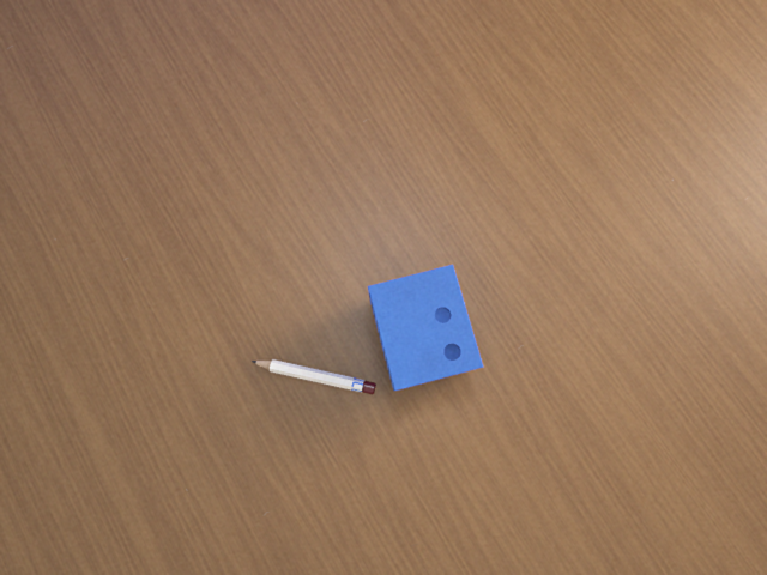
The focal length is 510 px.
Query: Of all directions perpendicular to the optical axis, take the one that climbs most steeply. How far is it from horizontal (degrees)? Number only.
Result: 11
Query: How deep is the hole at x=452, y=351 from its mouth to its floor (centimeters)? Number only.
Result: 0.5
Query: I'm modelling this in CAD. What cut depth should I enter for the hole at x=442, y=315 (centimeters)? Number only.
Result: 0.4
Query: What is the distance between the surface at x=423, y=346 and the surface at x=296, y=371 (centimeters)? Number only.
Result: 9.5
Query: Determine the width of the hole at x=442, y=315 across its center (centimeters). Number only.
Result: 1.0
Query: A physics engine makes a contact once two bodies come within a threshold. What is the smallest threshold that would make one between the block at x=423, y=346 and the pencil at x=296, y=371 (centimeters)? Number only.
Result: 1.0
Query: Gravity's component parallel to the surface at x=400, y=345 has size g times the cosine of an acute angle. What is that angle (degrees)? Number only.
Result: 90
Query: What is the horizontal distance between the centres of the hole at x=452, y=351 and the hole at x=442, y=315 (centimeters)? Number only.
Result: 2.3
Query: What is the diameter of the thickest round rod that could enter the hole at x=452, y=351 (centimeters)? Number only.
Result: 1.0
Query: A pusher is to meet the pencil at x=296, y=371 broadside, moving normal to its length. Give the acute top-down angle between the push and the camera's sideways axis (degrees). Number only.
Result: 77
